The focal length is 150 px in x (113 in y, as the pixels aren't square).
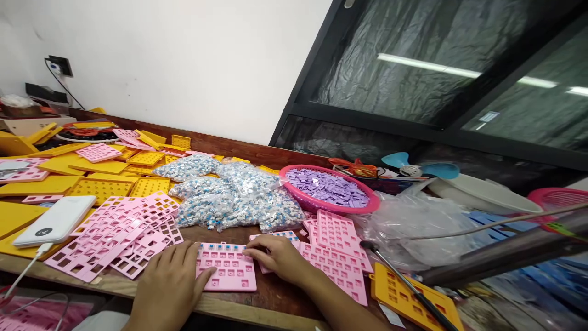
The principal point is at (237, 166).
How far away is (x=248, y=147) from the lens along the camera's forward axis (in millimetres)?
771

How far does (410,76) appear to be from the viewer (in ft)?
2.110

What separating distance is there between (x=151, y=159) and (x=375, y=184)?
3.325 ft

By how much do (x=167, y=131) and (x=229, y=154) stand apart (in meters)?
0.380

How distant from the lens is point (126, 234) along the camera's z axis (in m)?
0.322

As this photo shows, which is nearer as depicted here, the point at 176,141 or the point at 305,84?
the point at 305,84

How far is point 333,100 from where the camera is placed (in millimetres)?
754

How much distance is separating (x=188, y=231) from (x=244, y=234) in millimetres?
156

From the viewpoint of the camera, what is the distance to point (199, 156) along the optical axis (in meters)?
0.665

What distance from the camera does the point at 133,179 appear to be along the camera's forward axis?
51.1 centimetres

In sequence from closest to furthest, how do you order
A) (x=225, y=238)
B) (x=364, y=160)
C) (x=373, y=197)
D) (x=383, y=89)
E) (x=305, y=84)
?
(x=225, y=238), (x=373, y=197), (x=305, y=84), (x=383, y=89), (x=364, y=160)

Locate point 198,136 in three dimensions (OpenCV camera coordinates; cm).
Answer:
(-20.8, -21.3, 77.9)

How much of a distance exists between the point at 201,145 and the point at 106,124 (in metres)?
0.463

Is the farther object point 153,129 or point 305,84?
point 153,129

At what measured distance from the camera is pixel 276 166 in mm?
843

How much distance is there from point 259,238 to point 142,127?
895 millimetres

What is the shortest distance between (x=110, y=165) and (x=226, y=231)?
515mm

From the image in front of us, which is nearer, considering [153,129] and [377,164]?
[153,129]

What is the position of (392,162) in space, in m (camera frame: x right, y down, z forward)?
(0.806, -0.021, 0.754)

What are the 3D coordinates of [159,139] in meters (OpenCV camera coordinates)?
(-0.432, -0.193, 0.809)

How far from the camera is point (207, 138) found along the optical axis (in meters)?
0.778

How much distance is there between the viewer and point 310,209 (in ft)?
1.650

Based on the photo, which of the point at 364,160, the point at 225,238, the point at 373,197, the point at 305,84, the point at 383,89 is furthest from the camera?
the point at 364,160
